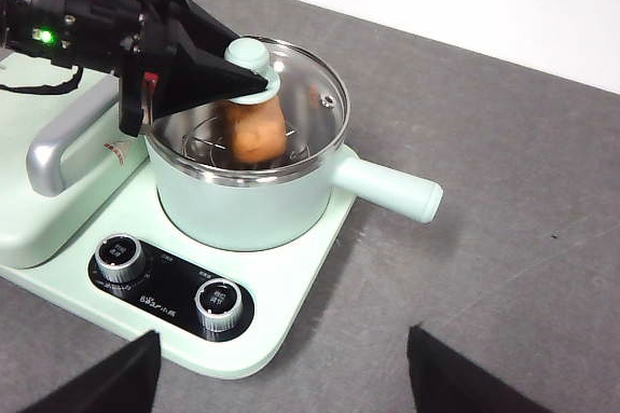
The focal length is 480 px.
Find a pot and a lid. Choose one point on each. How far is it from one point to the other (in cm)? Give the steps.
Pot: pixel (235, 207), depth ≈ 34.6 cm
Lid: pixel (190, 138), depth ≈ 41.5 cm
Difference across the image ≈ 7.7 cm
Depth difference = 41.5 − 34.6 = 6.9 cm
Straight-line distance = √(difference across the image² + depth difference²) = √(7.7² + 6.9²) = 10.3 cm
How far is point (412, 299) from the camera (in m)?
0.44
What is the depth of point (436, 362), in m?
0.10
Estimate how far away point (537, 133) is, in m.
0.59
